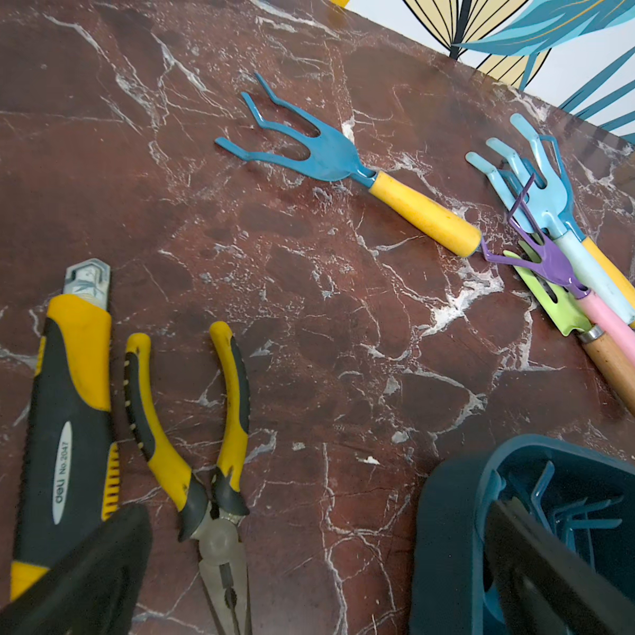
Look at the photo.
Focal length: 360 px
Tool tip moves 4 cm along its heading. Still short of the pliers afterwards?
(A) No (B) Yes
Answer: B
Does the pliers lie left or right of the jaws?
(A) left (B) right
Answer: A
